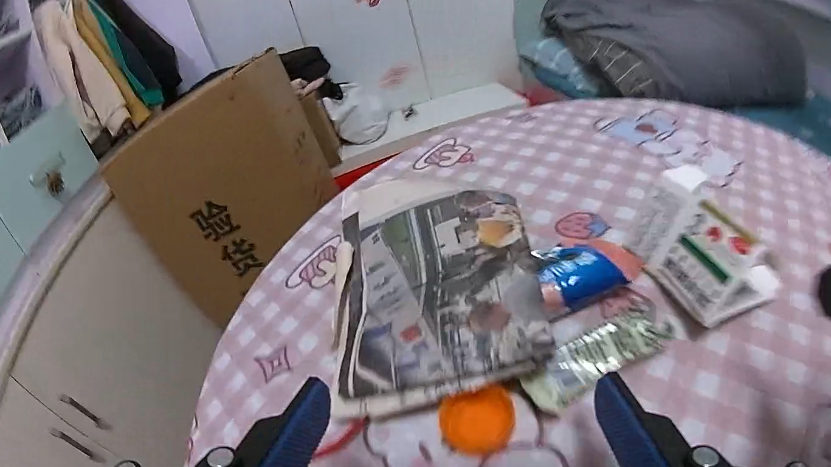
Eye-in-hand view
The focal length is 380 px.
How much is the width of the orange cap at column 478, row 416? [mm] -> About 31 mm
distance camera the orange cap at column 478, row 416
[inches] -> About 5.5 in
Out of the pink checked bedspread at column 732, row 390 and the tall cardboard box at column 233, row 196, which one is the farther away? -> The tall cardboard box
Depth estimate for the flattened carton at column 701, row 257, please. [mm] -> About 145 mm
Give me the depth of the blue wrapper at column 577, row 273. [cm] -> About 16.5 cm
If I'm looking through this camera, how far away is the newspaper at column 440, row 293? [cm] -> About 16.4 cm
